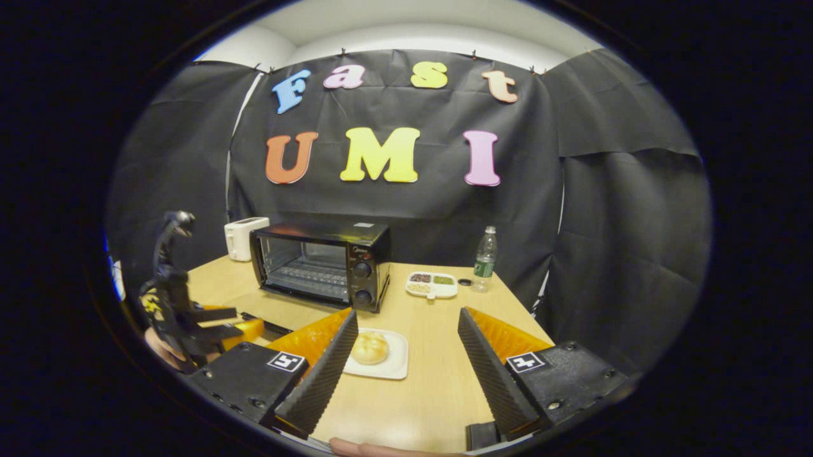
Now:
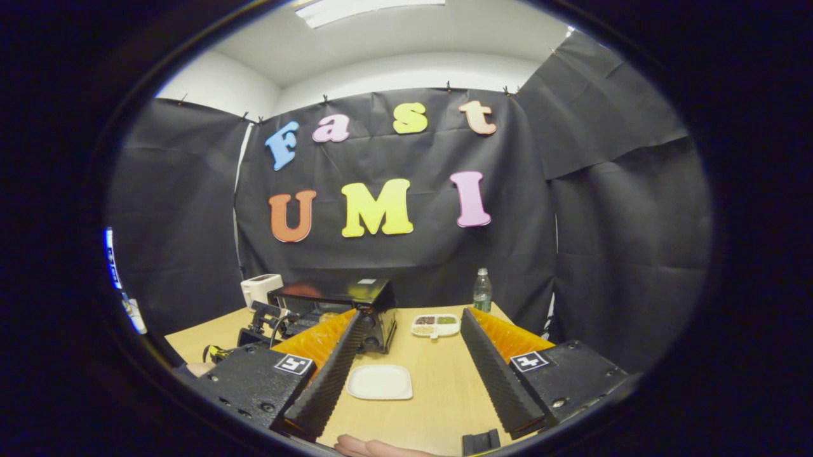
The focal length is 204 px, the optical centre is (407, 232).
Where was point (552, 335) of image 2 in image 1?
[539, 316]
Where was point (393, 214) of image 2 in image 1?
[398, 161]
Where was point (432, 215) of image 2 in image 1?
[439, 167]
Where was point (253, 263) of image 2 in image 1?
[241, 206]
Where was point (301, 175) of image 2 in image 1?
[305, 118]
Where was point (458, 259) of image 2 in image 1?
[460, 218]
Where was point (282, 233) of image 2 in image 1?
[276, 175]
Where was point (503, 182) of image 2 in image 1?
[517, 150]
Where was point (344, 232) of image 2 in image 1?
[342, 175]
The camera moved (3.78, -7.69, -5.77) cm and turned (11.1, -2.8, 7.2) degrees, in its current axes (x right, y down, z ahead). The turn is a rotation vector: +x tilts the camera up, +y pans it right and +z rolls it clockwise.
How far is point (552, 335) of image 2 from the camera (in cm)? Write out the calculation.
In image 1: (539, 316)
Lens distortion: too large to triangulate
Depth by eye ~ 80.6 cm
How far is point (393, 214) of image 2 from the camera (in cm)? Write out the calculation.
In image 1: (398, 161)
Lens distortion: too large to triangulate
Depth by eye ~ 99.4 cm
